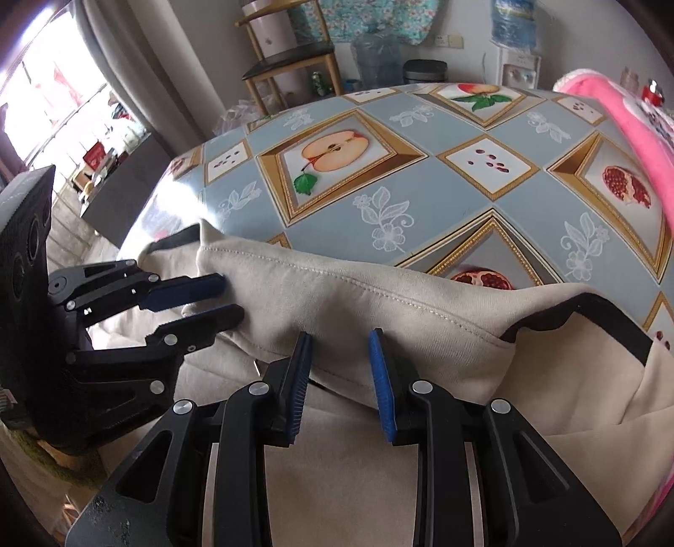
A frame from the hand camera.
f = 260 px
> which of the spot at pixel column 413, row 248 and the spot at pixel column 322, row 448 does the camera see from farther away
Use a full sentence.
Between the spot at pixel column 413, row 248 and the spot at pixel column 322, row 448, the one lying at greater depth is the spot at pixel column 413, row 248.
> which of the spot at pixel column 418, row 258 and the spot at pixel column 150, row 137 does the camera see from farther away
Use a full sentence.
Between the spot at pixel column 418, row 258 and the spot at pixel column 150, row 137, the one lying at greater depth is the spot at pixel column 150, row 137.
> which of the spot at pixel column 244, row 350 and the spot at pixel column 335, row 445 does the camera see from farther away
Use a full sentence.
Between the spot at pixel column 244, row 350 and the spot at pixel column 335, row 445, the one lying at greater depth is the spot at pixel column 244, row 350.
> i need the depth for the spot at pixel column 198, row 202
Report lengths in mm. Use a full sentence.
Along the camera's viewing axis, the spot at pixel column 198, row 202 is 252 mm out.
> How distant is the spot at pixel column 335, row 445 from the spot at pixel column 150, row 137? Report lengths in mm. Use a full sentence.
The distance of the spot at pixel column 150, row 137 from the spot at pixel column 335, row 445 is about 1463 mm.
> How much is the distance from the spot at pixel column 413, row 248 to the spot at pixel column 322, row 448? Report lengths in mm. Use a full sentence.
Going straight from the spot at pixel column 413, row 248 to the spot at pixel column 322, row 448 covers 127 mm.
